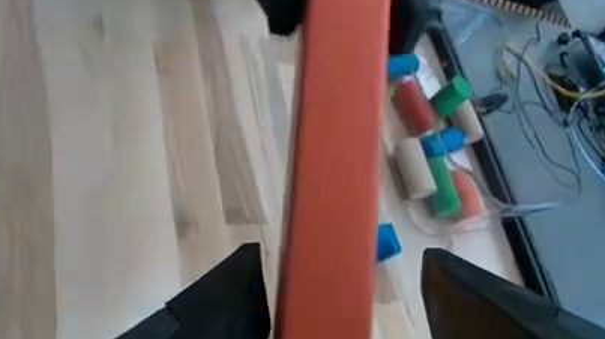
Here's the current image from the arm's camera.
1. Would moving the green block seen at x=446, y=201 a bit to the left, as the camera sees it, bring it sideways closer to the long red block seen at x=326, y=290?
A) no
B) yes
B) yes
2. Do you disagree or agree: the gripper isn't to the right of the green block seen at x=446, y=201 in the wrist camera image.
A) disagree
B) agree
B) agree
